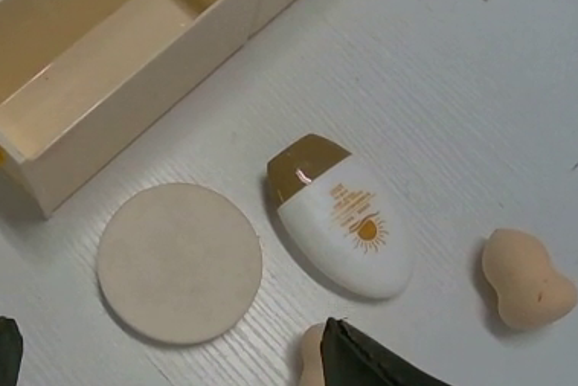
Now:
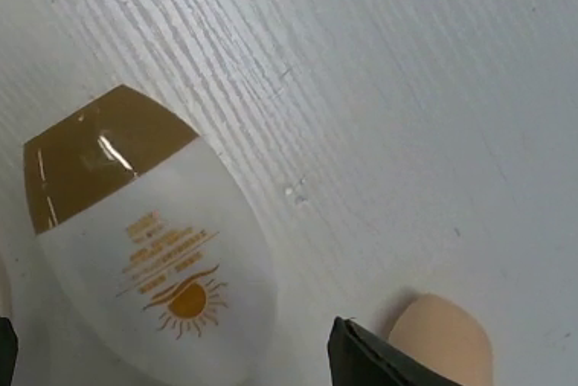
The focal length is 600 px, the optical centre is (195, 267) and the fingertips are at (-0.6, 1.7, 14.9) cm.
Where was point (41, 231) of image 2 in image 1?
[282, 201]
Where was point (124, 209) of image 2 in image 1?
[326, 183]
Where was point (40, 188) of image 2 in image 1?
[274, 185]
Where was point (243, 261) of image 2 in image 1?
[392, 212]
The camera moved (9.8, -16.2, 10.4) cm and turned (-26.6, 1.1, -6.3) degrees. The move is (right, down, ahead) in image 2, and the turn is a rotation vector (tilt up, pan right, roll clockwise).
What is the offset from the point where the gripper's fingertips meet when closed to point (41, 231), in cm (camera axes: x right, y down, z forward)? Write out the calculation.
Same point in image 1: (282, 201)
Lens distortion: small
With the camera's turn undone = (282, 201) rotated by (26.6, -1.1, 6.3) degrees = (310, -107)
Disparity in y = -107 − 231 = -338 px
Pixels from centre = -107 − 267 = -374 px
Depth = (focal length × move down − pixels from centre × move ahead) / disparity = (600 × (-16.2) − (-374) × 10.4) / (-338) = (-9720 − (-3889.6)) / (-338) = -5830.4 / (-338) = 17.2 cm
Right of the camera = (x − centre x) × depth / focal length = (41 − 195) × 17.2 / 600 = -4.4 cm
Down from the camera = (y − centre y) × depth / focal length = (231 − 267) × 17.2 / 600 = -1.0 cm
From the fingertips = (right, down, depth) − fingertips = (-4.4, -1.0, 17.2) − (-0.6, 1.7, 14.9) = (-3.8, -2.7, 2.3) cm
Would closing now pinch that exact spot? no
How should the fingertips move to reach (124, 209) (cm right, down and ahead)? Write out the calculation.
Same point in image 1: (326, 183)
Lens distortion: small
With the camera's turn undone = (326, 183) rotated by (26.6, -1.1, 6.3) degrees = (365, -125)
Disparity in y = -125 − 209 = -334 px
Pixels from centre = -125 − 267 = -392 px
Depth = (focal length × move down − pixels from centre × move ahead) / disparity = (600 × (-16.2) − (-392) × 10.4) / (-334) = (-9720 − (-4076.8)) / (-334) = -5643.2 / (-334) = 16.9 cm
Right of the camera = (x − centre x) × depth / focal length = (124 − 195) × 16.9 / 600 = -2.0 cm
Down from the camera = (y − centre y) × depth / focal length = (209 − 267) × 16.9 / 600 = -1.6 cm
From the fingertips = (right, down, depth) − fingertips = (-2.0, -1.6, 16.9) − (-0.6, 1.7, 14.9) = (-1.4, -3.3, 2.0) cm
Would closing now pinch that exact spot? no
